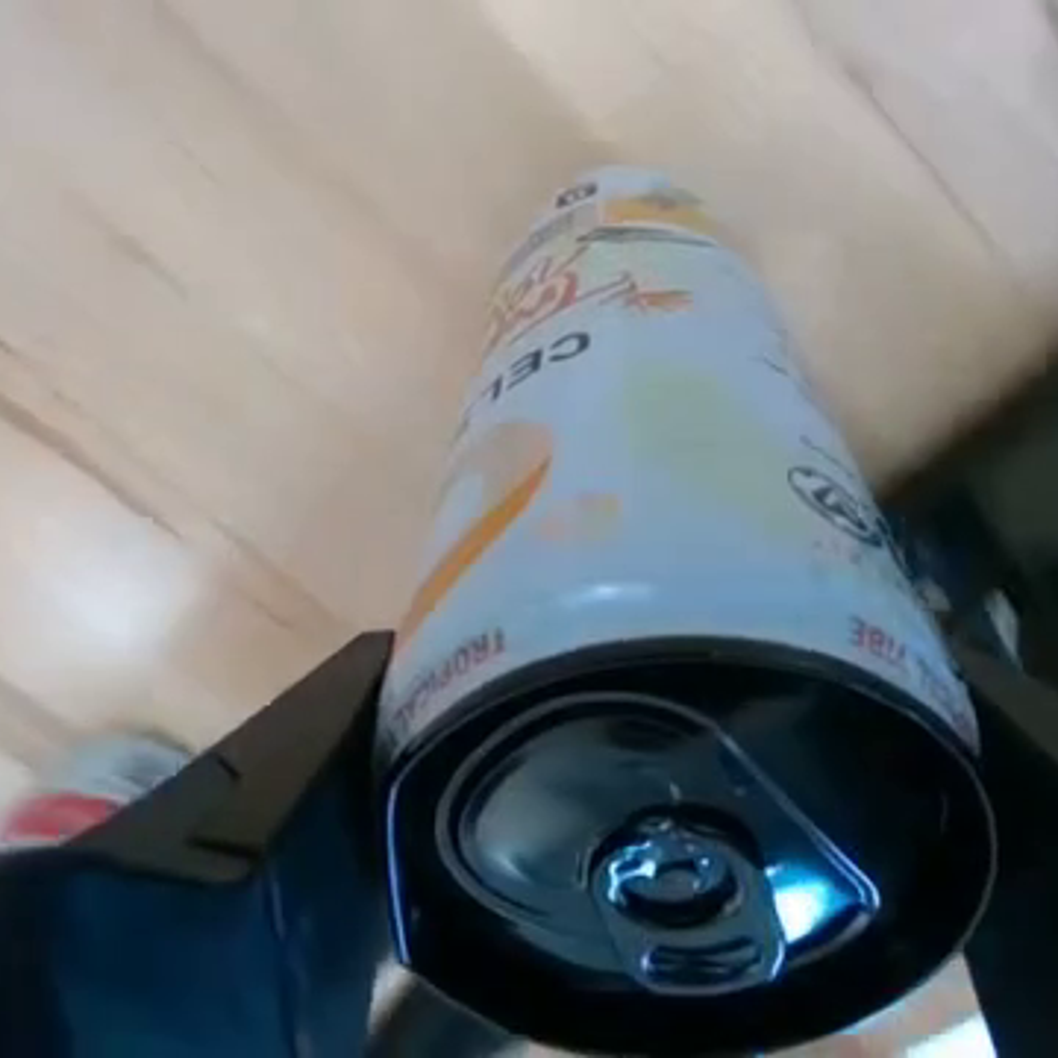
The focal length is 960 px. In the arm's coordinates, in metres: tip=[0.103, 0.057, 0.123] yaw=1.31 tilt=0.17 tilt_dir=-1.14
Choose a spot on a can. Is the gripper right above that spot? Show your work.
Can: at (689, 824)
Going straight down, the gripper lands at: (664, 694)
Gap right in the picture ~ 0.003 m
Gap up in the picture ~ 0.008 m, ignoring height (the point only appears below the landing spot because of the viewpoint)
Picture right, in the arm's axes = (cos(yaw), sin(yaw)) = (cos(1.31), sin(1.31)) = (0.258, 0.966)
Picture up, in the arm's axes = (-sin(yaw), cos(yaw)) = (-0.966, 0.258)
Move = gap right * picture right + gap up * picture up = 0.003 * (0.258, 0.966) + 0.008 * (-0.966, 0.258) = (-0.007, 0.005) m
Target = tip + move = (0.103, 0.057) + (-0.007, 0.005) = (0.096, 0.062) m
Distance to move = sqrt((-0.007)**2 + 0.005**2) = 0.009 m
Lined up (within 0.02 m)? 0.009 < 0.02, so yes
